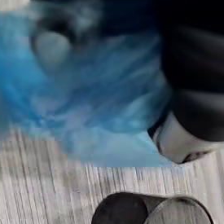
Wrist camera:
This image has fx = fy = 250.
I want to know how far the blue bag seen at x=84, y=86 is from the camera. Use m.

Roughly 0.100 m.

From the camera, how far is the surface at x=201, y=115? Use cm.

The surface at x=201, y=115 sits about 6.8 cm away.

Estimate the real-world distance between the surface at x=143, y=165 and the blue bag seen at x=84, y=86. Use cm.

approx 5.5 cm

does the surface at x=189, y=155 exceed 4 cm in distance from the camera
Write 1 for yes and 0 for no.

1

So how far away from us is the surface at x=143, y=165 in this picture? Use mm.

Approximately 128 mm.

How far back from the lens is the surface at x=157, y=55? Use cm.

Maybe 8.3 cm.

